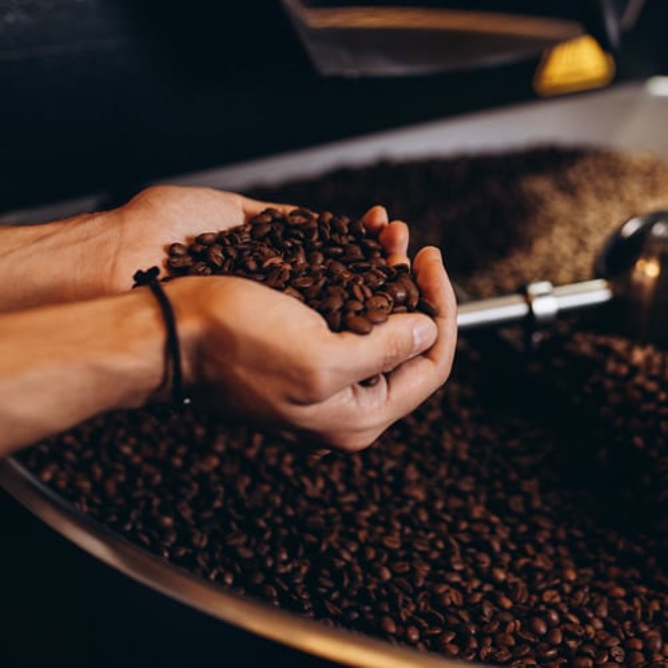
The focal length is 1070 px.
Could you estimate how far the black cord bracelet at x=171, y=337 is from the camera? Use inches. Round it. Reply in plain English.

In this image, the depth of the black cord bracelet at x=171, y=337 is roughly 19 inches.

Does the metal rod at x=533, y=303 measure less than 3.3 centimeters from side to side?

yes

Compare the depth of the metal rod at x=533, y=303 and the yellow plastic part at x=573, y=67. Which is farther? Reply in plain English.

For the metal rod at x=533, y=303 versus the yellow plastic part at x=573, y=67, the deeper object is the yellow plastic part.

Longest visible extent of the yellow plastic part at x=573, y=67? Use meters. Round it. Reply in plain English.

Judging from the image, the yellow plastic part at x=573, y=67 is about 0.08 meters long.

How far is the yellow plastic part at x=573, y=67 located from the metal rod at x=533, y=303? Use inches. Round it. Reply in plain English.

A string stretched from the yellow plastic part at x=573, y=67 to the metal rod at x=533, y=303 would measure 21 inches.

